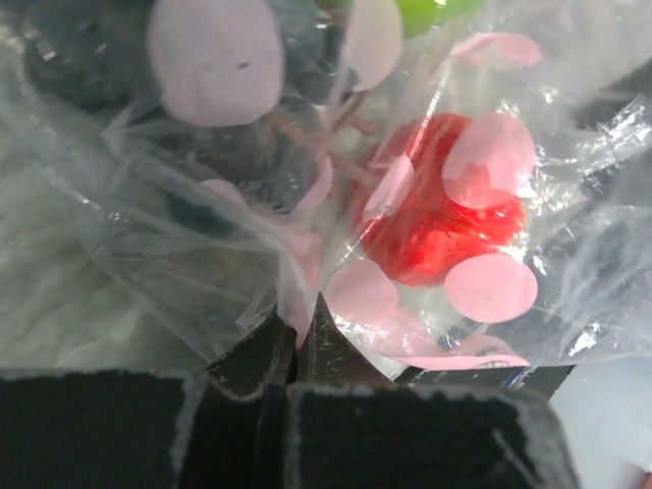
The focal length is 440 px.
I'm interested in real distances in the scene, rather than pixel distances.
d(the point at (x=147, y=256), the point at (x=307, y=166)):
5 centimetres
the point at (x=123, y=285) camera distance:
12 centimetres
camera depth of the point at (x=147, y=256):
13 centimetres
